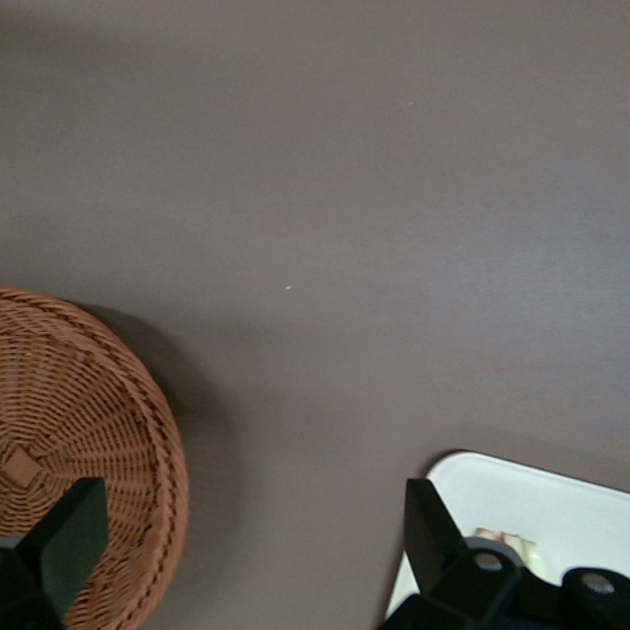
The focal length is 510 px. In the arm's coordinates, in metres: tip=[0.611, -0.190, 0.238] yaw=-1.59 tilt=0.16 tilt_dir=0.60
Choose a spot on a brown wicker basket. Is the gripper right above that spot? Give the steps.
Brown wicker basket: pixel (9, 397)
Going straight down, the gripper lands at: (309, 378)
Error right in the image ≈ -0.240 m
Error up in the image ≈ -0.013 m
Image right, in the arm's axes = (cos(yaw), sin(yaw)) = (cos(-1.59), sin(-1.59)) = (-0.019, -1.000)
Image up, in the arm's axes = (-sin(yaw), cos(yaw)) = (1.000, -0.019)
Move = error right × image right + error up × image up = -0.240 × (-0.019, -1.000) + (-0.013) × (1.000, -0.019) = (-0.008, 0.240) m
New position = tip + move = (0.611, -0.190) + (-0.008, 0.240) = (0.603, 0.050) m
Length of the move = √((-0.008)² + 0.240²) = 0.240 m
Lined up (within 0.02 m)? 0.240 ≥ 0.02, so no
